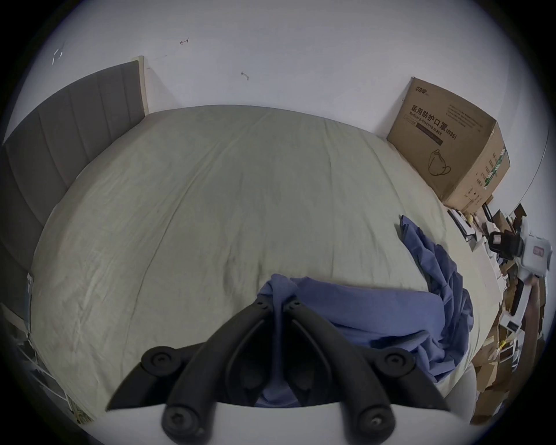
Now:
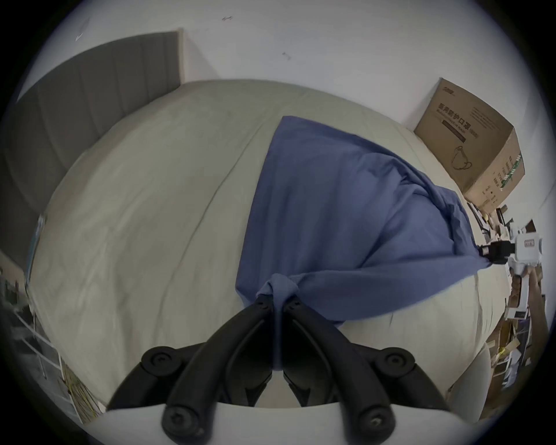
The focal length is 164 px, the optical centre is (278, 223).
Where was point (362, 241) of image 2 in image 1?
hidden
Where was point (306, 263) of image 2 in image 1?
hidden
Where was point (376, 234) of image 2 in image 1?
hidden
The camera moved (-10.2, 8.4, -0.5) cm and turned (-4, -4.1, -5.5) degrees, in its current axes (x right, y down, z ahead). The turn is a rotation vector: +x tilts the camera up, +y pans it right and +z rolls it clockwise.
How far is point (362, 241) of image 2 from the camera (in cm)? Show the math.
Same point in image 1: hidden, so can't triangulate
Depth by eye ~ 17.5 cm
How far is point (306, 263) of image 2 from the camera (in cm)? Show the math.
Same point in image 1: hidden, so can't triangulate
Depth by eye ~ 15.4 cm
